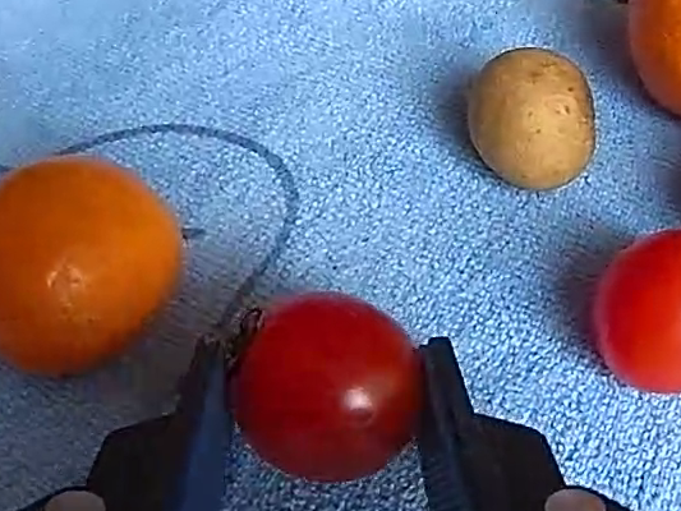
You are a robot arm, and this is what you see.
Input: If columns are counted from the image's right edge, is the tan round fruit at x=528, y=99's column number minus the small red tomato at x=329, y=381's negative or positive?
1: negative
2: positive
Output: 1
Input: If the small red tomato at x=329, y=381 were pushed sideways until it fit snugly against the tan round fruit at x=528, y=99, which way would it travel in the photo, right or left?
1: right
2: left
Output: 1
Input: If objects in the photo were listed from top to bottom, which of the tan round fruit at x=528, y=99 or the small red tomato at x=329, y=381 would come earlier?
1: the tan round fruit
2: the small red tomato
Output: 1
